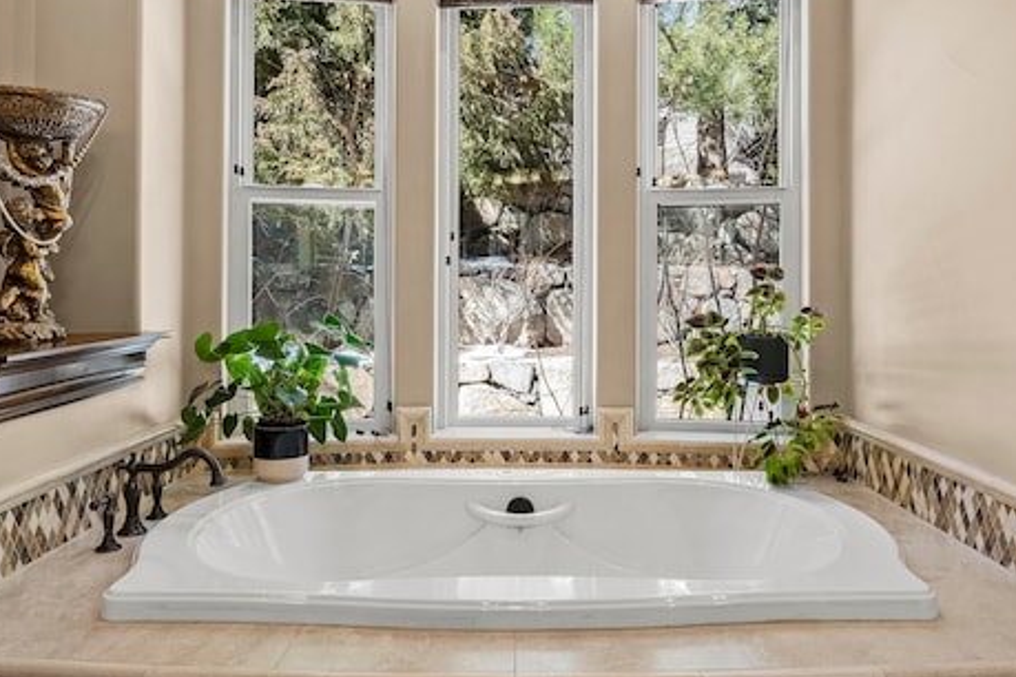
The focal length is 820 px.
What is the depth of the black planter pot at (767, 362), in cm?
237.5
